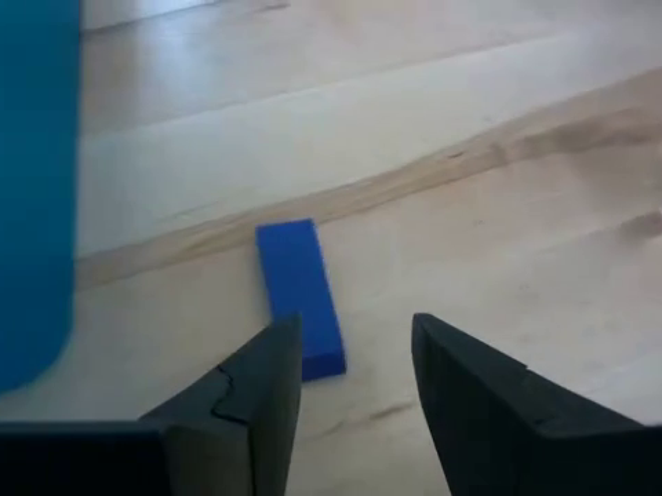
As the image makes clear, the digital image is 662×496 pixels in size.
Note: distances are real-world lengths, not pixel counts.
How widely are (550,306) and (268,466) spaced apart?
0.12m

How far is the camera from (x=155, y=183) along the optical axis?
0.490 feet

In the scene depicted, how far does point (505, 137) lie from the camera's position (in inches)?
6.88

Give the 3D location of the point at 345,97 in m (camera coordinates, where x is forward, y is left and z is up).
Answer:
(0.173, -0.005, 0.058)

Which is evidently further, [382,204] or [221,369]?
[382,204]

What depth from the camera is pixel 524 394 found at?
6.6 centimetres

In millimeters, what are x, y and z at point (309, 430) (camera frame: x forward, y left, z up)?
(126, 6, -52)

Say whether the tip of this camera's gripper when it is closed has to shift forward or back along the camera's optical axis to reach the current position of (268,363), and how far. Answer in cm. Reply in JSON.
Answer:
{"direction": "back", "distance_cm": 3.3}

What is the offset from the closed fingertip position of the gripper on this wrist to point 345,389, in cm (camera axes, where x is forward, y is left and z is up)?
(2.2, 0.2, -2.2)

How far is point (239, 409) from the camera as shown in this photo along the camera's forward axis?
0.06m

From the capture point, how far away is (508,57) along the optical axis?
19.1cm

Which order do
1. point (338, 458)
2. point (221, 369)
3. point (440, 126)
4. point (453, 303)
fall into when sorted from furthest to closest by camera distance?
point (440, 126) > point (453, 303) > point (338, 458) > point (221, 369)

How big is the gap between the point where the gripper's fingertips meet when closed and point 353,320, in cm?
3.1

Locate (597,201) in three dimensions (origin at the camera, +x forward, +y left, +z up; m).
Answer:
(0.168, -0.099, 0.017)

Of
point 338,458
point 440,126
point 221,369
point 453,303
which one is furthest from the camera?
point 440,126

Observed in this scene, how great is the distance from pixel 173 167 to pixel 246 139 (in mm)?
28

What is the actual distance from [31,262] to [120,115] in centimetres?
7.1

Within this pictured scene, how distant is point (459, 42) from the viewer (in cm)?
19.1

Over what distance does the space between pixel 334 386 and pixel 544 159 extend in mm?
117

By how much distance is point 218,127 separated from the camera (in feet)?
0.53

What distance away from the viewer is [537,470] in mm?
56

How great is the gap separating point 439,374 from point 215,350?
0.07 meters

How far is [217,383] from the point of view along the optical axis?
69 millimetres

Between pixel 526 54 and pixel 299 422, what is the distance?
175 mm

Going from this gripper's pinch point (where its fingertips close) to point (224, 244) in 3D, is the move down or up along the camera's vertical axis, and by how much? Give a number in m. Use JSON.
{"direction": "up", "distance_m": 0.021}

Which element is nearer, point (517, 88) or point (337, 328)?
point (337, 328)

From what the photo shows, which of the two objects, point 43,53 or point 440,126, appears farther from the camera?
point 440,126
